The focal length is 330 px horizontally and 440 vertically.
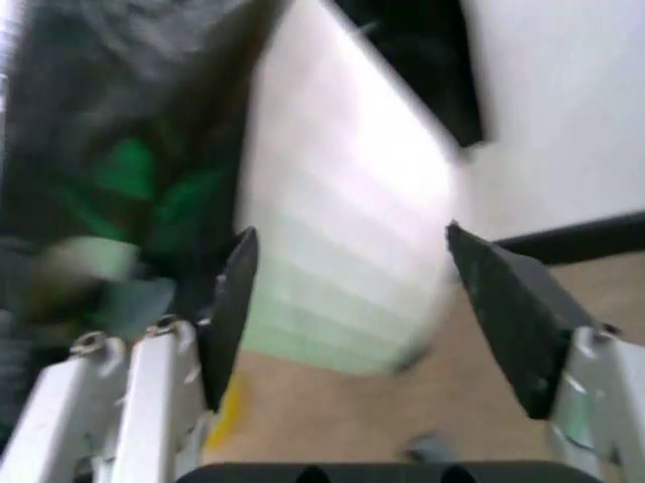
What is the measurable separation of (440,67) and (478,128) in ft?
0.27

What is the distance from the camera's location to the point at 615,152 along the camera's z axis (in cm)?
41.2

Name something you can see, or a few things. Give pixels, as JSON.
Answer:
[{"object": "trash bin", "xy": [344, 252]}]

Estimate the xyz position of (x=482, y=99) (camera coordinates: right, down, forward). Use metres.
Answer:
(0.221, -0.146, 0.430)

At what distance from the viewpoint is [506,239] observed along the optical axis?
517 millimetres

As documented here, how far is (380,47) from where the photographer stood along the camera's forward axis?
1.312 feet

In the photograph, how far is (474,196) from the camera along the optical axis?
50.4 cm

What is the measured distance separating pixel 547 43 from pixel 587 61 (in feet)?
0.15

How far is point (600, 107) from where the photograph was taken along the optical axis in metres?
0.40

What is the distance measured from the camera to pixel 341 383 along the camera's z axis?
575mm

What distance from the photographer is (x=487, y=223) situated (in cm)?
51.8

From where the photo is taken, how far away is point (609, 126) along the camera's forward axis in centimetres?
40.1

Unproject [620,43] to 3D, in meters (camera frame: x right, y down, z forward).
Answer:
(0.343, -0.171, 0.361)
